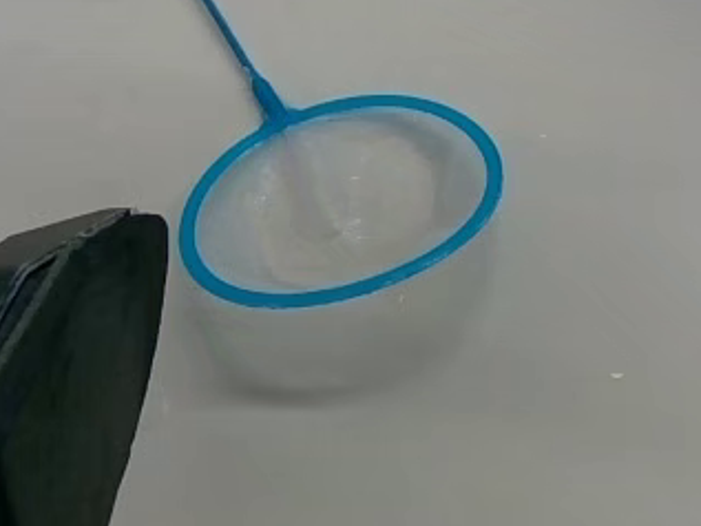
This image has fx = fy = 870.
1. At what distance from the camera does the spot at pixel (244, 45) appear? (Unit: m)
approximately 0.226m
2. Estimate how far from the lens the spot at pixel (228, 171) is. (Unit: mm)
approximately 208mm
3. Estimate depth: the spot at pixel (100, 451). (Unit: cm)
approximately 8.2cm
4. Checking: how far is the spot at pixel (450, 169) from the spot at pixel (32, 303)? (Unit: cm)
approximately 14.0cm
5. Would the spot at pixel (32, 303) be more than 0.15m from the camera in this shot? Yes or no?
no
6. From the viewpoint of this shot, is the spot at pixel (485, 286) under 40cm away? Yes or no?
yes
